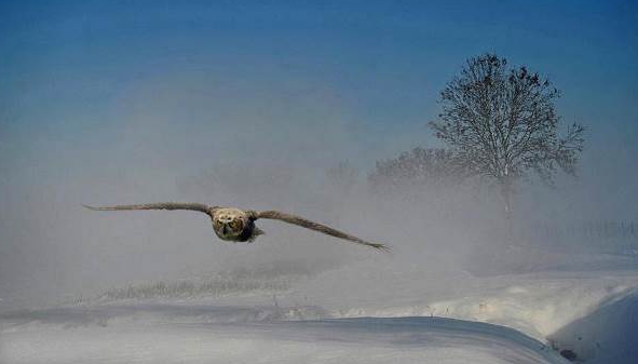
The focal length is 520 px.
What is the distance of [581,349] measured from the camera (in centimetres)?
1294

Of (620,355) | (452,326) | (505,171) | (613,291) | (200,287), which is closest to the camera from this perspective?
(452,326)

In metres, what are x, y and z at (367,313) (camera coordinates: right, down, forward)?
(1.47, 3.99, 15.81)

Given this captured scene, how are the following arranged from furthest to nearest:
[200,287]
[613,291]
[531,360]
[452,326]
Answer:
1. [200,287]
2. [613,291]
3. [452,326]
4. [531,360]

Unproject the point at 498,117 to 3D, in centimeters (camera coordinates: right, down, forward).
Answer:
(1211, -437, 3524)

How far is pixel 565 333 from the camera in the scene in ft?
45.3

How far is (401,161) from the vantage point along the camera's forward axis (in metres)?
71.8

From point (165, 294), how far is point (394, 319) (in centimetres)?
1609

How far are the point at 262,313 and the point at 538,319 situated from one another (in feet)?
25.3

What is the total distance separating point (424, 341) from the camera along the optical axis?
750 centimetres

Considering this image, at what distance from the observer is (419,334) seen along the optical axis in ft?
27.2

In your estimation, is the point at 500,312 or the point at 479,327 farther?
the point at 500,312

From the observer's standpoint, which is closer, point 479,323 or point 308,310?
point 479,323

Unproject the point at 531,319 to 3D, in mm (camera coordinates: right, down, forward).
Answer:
(5877, 3790, 14423)

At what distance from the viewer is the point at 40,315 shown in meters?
15.3

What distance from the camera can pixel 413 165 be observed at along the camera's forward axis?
230 ft

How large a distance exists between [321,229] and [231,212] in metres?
1.34

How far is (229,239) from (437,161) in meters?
63.0

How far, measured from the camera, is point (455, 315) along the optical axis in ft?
49.3

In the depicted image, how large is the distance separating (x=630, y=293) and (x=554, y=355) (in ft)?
18.9

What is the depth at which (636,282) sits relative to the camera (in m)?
14.9

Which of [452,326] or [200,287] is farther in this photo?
[200,287]

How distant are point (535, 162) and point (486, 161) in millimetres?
3204
